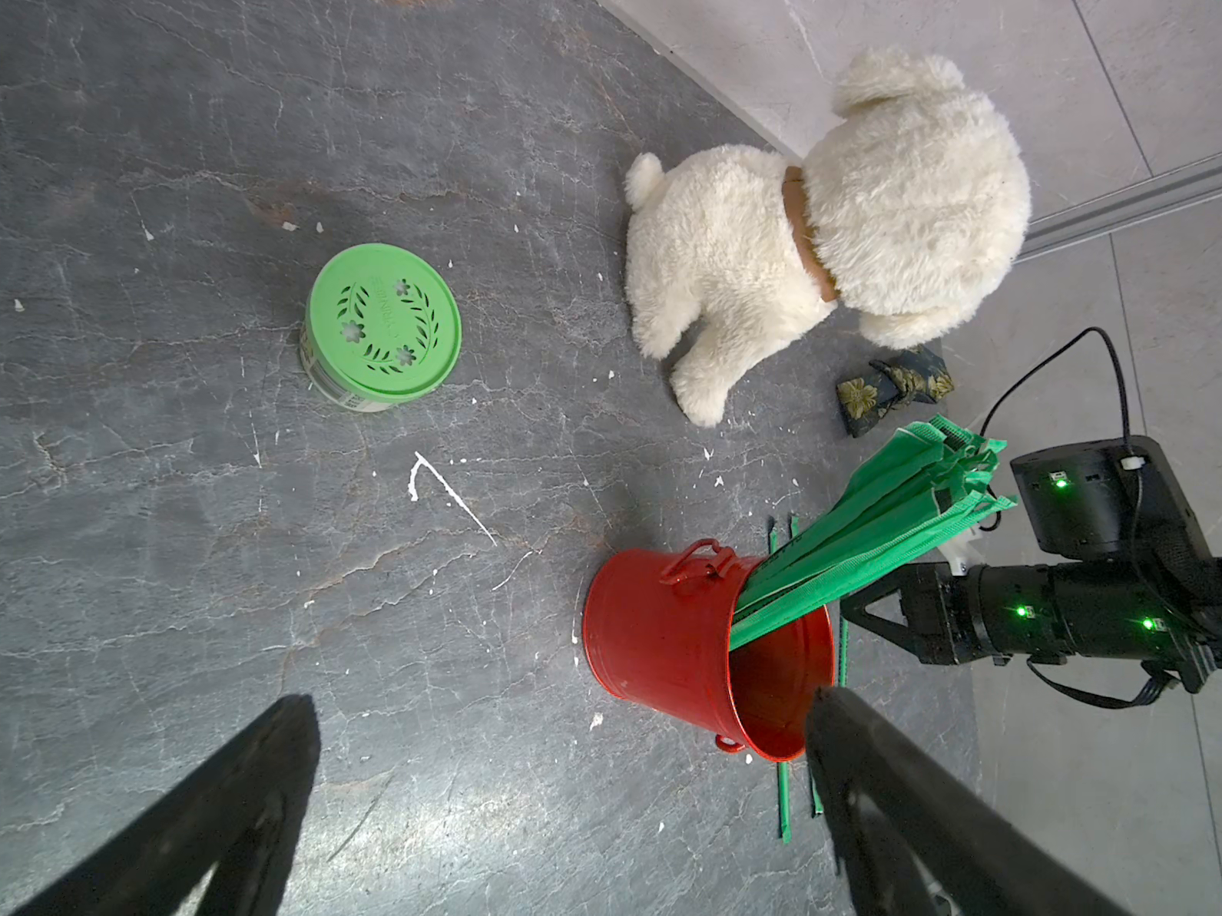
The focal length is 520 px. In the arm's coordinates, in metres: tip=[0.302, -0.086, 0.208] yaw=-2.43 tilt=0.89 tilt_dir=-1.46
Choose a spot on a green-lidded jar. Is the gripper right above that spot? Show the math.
Green-lidded jar: at (384, 335)
Spot straight below the gripper: (338, 626)
Gap right in the image ~ -0.002 m
Gap up in the image ~ 0.120 m
Image right, in the arm's axes = (cos(yaw), sin(yaw)) = (cos(-2.43), sin(-2.43)) = (-0.757, -0.653)
Image up, in the arm's axes = (-sin(yaw), cos(yaw)) = (0.653, -0.757)
Move = gap right * image right + gap up * image up = -0.002 * (-0.757, -0.653) + 0.120 * (0.653, -0.757) = (0.080, -0.090) m
Goal = tip + move = (0.302, -0.086) + (0.080, -0.090) = (0.382, -0.176) m
Length of the move = sqrt(0.080**2 + (-0.090)**2) = 0.120 m
Lined up (within 0.02 m)? 0.120 >= 0.02, so no
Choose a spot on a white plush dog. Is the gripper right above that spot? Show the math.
White plush dog: at (891, 229)
Spot straight below the gripper: (338, 626)
Gap right in the image ~ 0.232 m
Gap up in the image ~ 0.192 m
Image right, in the arm's axes = (cos(yaw), sin(yaw)) = (cos(-2.43), sin(-2.43)) = (-0.757, -0.653)
Image up, in the arm's axes = (-sin(yaw), cos(yaw)) = (0.653, -0.757)
Move = gap right * image right + gap up * image up = 0.232 * (-0.757, -0.653) + 0.192 * (0.653, -0.757) = (-0.050, -0.297) m
Goal = tip + move = (0.302, -0.086) + (-0.050, -0.297) = (0.252, -0.383) m
Length of the move = sqrt((-0.050)**2 + (-0.297)**2) = 0.301 m
Lined up (within 0.02 m)? 0.301 >= 0.02, so no
